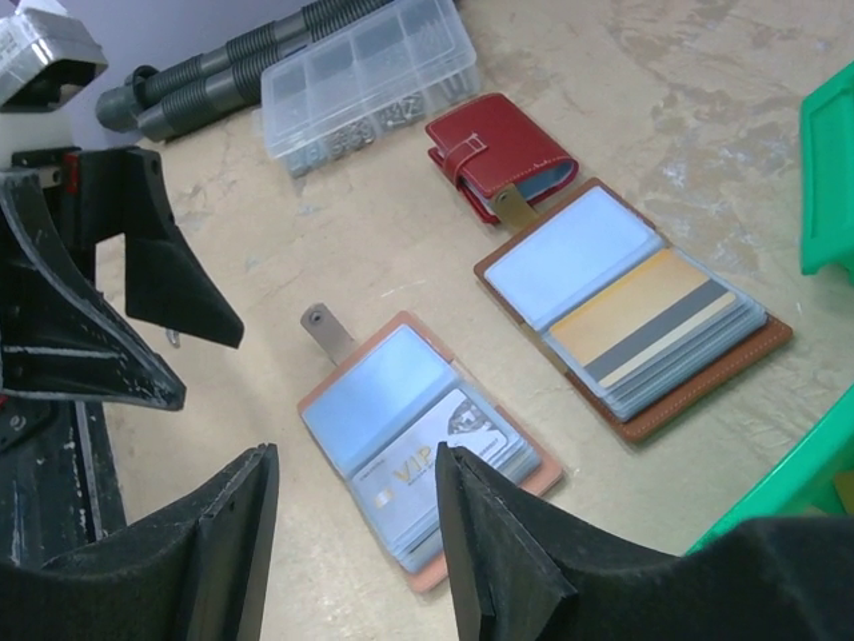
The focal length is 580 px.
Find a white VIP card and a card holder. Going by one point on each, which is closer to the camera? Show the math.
White VIP card: at (395, 488), depth ≈ 33.5 cm
Card holder: at (399, 386), depth ≈ 37.9 cm
Depths: 33.5 < 37.9
Closer: white VIP card
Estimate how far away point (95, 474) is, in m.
0.47
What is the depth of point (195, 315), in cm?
34.5
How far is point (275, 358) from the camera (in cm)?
45.3
